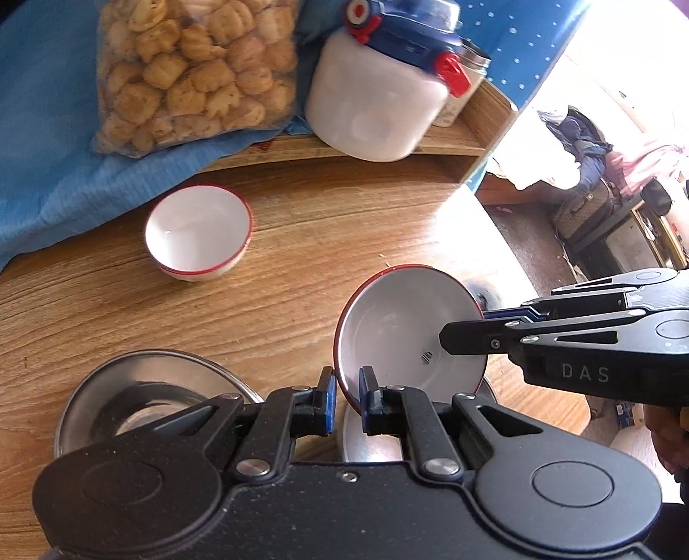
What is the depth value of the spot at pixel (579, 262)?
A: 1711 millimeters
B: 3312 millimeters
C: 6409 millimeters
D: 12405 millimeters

A: 1711 millimeters

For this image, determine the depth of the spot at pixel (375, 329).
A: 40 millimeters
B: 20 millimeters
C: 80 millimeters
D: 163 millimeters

D: 163 millimeters

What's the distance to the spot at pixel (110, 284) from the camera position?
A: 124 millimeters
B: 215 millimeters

B: 215 millimeters

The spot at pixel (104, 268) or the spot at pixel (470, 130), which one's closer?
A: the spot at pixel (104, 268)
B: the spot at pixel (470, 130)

A: the spot at pixel (104, 268)

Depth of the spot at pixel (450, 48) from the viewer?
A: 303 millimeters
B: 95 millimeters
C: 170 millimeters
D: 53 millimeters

C: 170 millimeters

